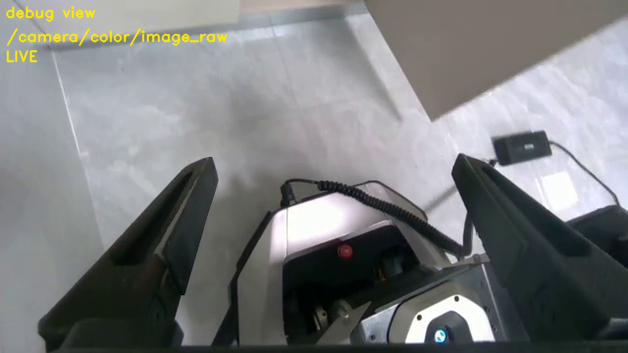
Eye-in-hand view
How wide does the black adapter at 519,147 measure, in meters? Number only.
0.102
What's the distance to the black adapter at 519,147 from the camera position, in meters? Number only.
1.098
